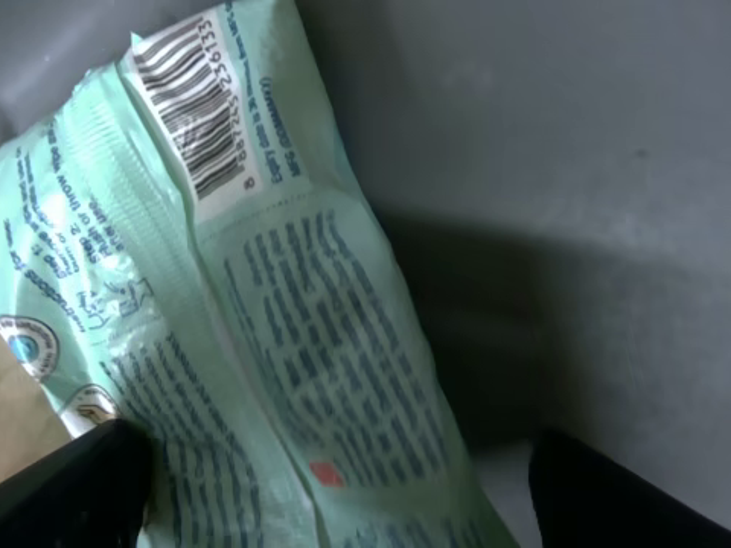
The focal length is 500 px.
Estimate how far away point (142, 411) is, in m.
0.08
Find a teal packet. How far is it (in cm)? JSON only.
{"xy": [162, 244], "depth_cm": 7.6}
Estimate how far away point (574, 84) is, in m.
0.09
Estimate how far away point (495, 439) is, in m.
0.10
